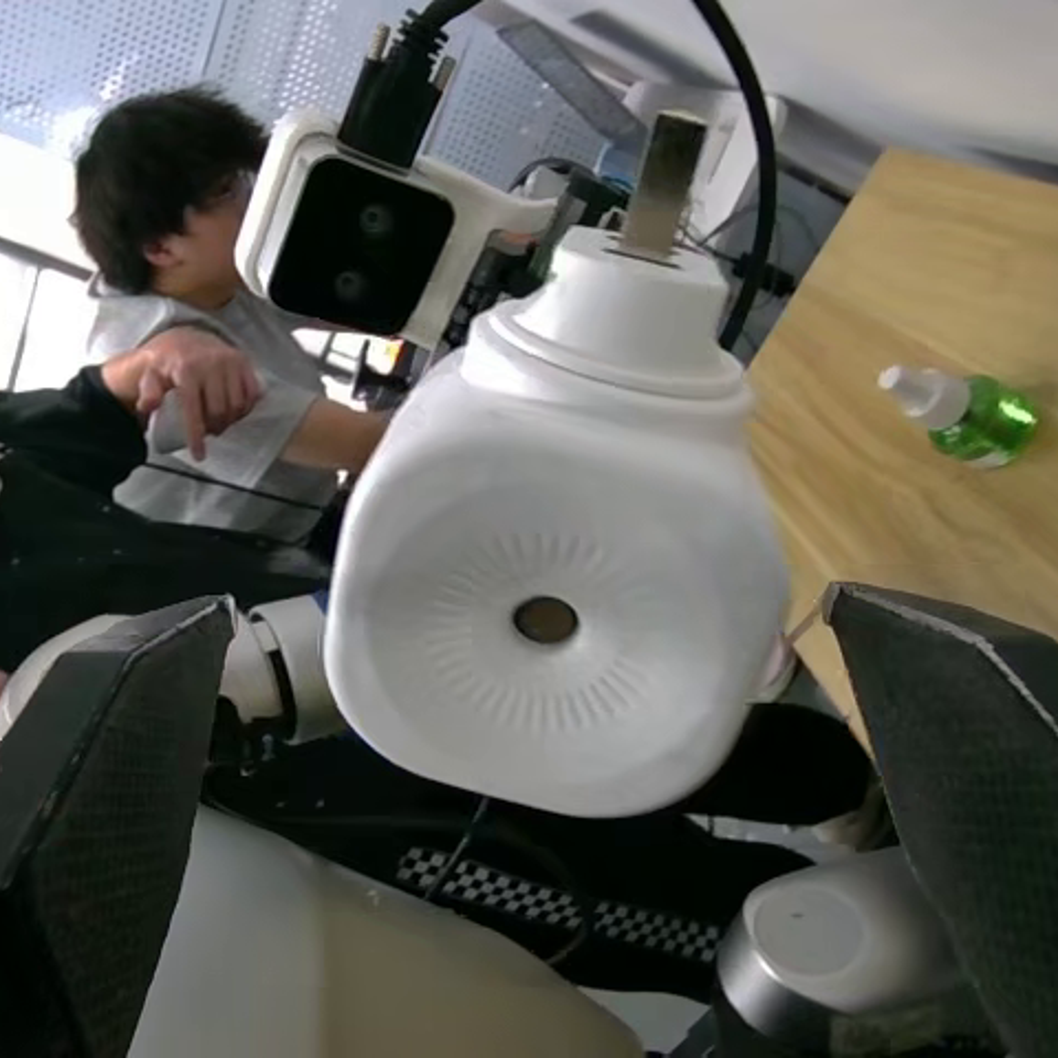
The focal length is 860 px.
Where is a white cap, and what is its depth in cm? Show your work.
Position in the image: (933, 397)
Edges: (894, 396), (969, 401)
Span in pixels = sqrt((969 - 894)**2 + (401 - 396)**2) = 75 px
Actual span ~ 3.6 cm
Depth = focal length * actual span / span in pixels = 860 * 3.6 / 75 = 41.3 cm
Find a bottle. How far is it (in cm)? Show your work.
Position in the image: (981, 424)
Edges: (879, 377), (1027, 441)
Span in pixels = sqrt((1027 - 879)**2 + (441 - 377)**2) = 161 px
Actual span ~ 7.9 cm
Depth = focal length * actual span / span in pixels = 860 * 7.9 / 161 = 42.2 cm
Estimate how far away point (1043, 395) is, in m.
0.427
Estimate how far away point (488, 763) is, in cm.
11.8
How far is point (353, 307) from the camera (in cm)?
23.0
